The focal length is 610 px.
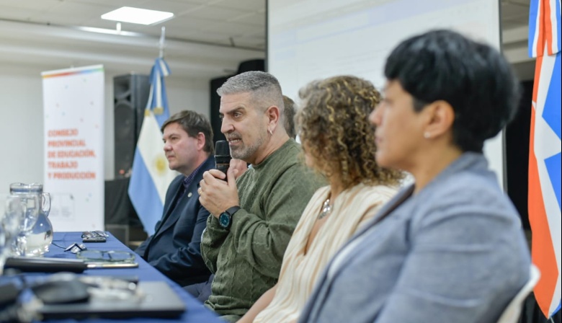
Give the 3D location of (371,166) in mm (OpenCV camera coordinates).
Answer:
(216, 11, 1455)

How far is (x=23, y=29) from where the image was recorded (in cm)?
618

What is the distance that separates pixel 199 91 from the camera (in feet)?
27.9

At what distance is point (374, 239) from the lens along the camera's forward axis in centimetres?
99

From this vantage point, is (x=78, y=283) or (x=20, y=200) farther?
(x=20, y=200)

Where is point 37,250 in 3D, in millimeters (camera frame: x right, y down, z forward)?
(-702, 256, 1755)

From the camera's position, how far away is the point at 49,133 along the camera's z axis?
19.3ft

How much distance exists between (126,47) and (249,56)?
150 centimetres

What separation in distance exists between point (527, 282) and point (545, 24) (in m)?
1.96

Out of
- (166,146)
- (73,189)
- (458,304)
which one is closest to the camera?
(458,304)

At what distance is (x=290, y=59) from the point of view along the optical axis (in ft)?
14.4

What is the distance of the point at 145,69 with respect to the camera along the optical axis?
7391 millimetres

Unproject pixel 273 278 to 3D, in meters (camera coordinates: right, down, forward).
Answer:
(-0.02, 0.35, 1.84)

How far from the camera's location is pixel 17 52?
255 inches

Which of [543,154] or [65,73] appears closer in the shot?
[543,154]

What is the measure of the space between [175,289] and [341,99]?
1.93 ft

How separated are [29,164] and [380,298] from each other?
719 centimetres

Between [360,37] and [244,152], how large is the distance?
2.03 m

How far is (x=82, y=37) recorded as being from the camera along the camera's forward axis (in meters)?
6.45

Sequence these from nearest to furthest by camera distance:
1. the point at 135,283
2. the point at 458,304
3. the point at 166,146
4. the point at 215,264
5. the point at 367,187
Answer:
the point at 458,304, the point at 135,283, the point at 367,187, the point at 215,264, the point at 166,146

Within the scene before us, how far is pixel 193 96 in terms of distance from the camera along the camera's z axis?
8.45 metres

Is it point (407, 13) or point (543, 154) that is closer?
point (543, 154)

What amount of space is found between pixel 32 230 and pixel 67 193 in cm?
420
